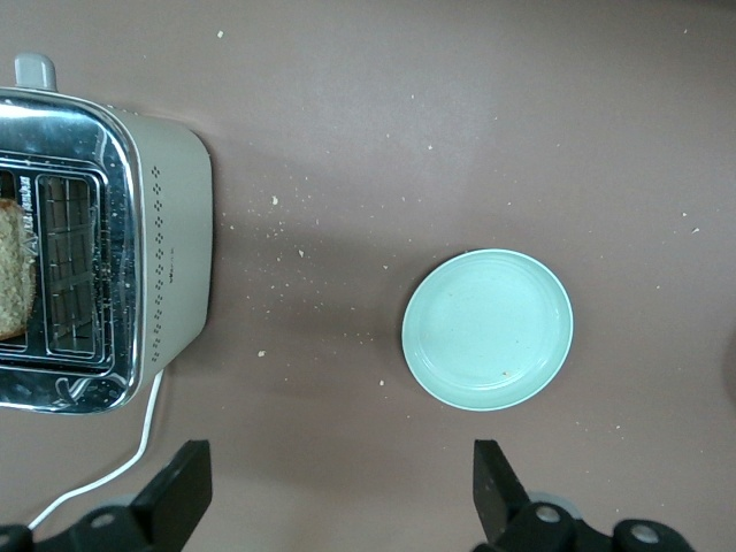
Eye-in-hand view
* **farther from viewpoint the spot at (671, 178) vs the spot at (5, 360):** the spot at (671, 178)
* **farther from viewpoint the spot at (695, 78) vs the spot at (326, 482):** the spot at (326, 482)
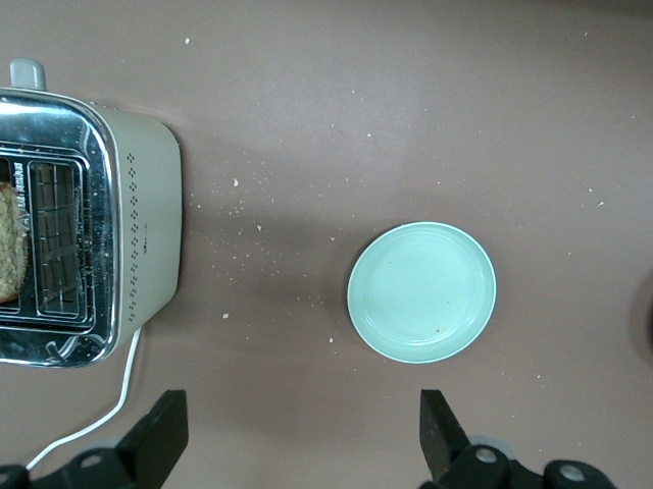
* **farther from viewpoint the spot at (360, 447) vs the spot at (494, 165):** the spot at (360, 447)
* **farther from viewpoint the spot at (269, 392) vs the spot at (355, 70):** the spot at (269, 392)
